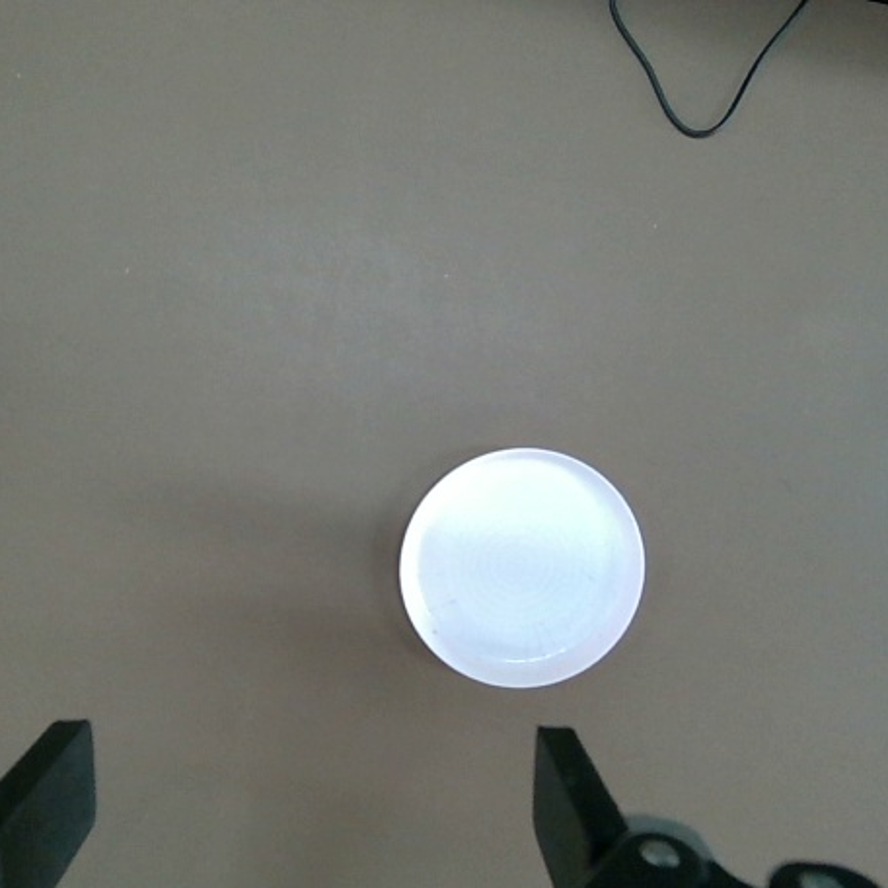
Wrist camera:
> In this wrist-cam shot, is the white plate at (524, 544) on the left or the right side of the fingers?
right
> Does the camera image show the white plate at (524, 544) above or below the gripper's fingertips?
above
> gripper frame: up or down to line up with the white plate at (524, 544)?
down
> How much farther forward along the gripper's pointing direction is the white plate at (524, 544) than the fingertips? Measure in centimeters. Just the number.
41.2
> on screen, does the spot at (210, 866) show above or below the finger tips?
below
